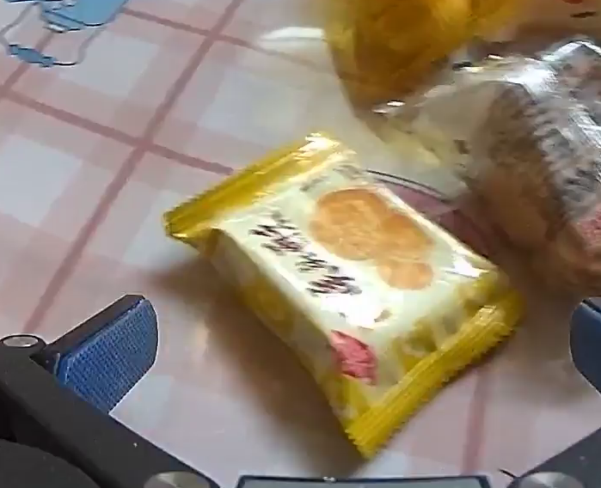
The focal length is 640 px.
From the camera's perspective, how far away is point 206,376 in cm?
21.8

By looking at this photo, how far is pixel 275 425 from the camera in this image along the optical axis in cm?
20.9

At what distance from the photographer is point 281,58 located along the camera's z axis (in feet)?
1.02

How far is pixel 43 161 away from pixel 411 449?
0.19m

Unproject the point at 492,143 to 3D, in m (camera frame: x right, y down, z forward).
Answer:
(0.071, -0.037, 0.229)

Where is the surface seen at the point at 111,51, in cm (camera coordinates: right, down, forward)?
(-10.0, -9.6, 31.2)

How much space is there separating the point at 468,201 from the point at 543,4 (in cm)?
10.6

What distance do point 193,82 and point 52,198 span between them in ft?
0.30

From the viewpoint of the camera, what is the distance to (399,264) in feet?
0.70

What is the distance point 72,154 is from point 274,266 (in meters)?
0.12

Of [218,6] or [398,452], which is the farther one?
[218,6]

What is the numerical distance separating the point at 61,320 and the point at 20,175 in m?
0.08

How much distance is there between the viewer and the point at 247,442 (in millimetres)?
205

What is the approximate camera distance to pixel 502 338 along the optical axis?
22.2 centimetres

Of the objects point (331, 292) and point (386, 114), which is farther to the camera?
point (386, 114)

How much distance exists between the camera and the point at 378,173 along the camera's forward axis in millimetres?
271

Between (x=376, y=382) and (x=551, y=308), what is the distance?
3.28 inches

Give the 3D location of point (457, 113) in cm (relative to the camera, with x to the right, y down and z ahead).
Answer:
(6.0, -5.0, 23.8)

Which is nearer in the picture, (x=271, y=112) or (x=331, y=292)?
(x=331, y=292)

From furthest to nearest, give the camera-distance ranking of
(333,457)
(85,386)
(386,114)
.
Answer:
(386,114)
(333,457)
(85,386)

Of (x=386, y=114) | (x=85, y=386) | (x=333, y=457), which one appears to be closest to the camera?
(x=85, y=386)

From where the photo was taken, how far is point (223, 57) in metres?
0.31

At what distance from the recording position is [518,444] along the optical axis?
0.20 meters
